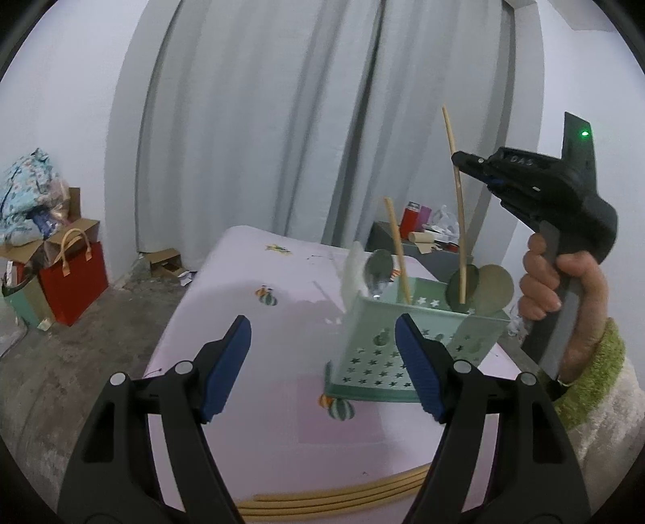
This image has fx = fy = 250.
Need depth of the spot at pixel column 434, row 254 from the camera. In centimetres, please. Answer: Close to 121.4 cm.
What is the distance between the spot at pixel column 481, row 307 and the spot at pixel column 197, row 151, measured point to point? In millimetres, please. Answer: I'd say 1264 mm.
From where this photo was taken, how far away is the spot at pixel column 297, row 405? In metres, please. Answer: I'd estimate 0.236 m.
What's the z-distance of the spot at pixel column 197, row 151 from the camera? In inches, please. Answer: The depth is 40.5 in.
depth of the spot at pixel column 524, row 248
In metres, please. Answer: Around 1.216 m.
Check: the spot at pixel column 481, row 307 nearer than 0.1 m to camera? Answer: no
